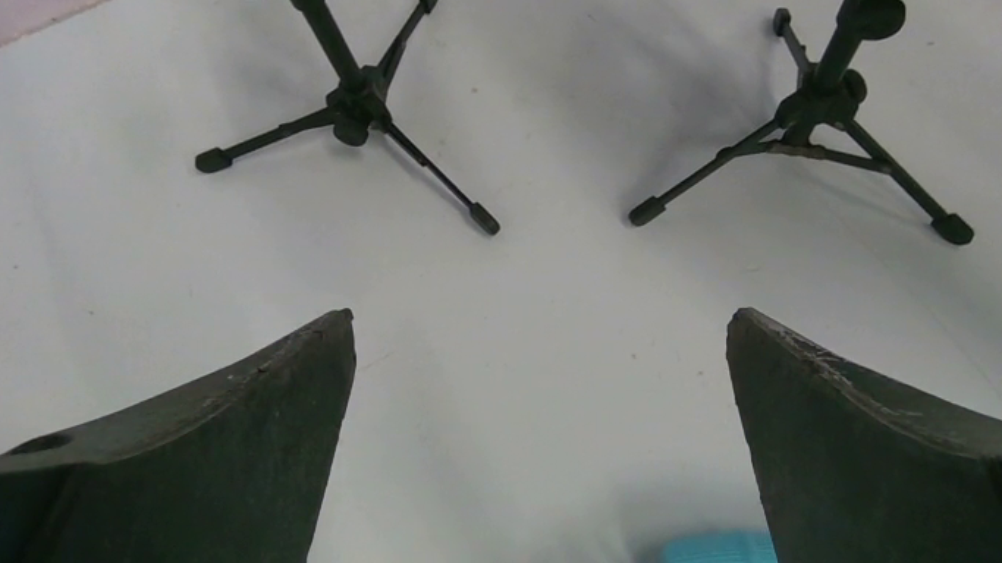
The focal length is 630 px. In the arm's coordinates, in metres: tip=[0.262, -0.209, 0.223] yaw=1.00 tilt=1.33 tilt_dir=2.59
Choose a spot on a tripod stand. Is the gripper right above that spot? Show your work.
Tripod stand: pixel (354, 113)
Spot straight below the gripper: (572, 456)
Offset right in the image ~ -0.135 m
Offset up in the image ~ 0.206 m
Image right, in the arm's axes = (cos(yaw), sin(yaw)) = (cos(1.00), sin(1.00)) = (0.540, 0.841)
Image up, in the arm's axes = (-sin(yaw), cos(yaw)) = (-0.841, 0.540)
Move = offset right * image right + offset up * image up = -0.135 * (0.540, 0.841) + 0.206 * (-0.841, 0.540) = (-0.246, -0.002) m
New position = tip + move = (0.262, -0.209) + (-0.246, -0.002) = (0.016, -0.211) m
Distance to move = sqrt((-0.246)**2 + (-0.002)**2) = 0.246 m
Lined up (within 0.02 m)? 0.246 >= 0.02, so no
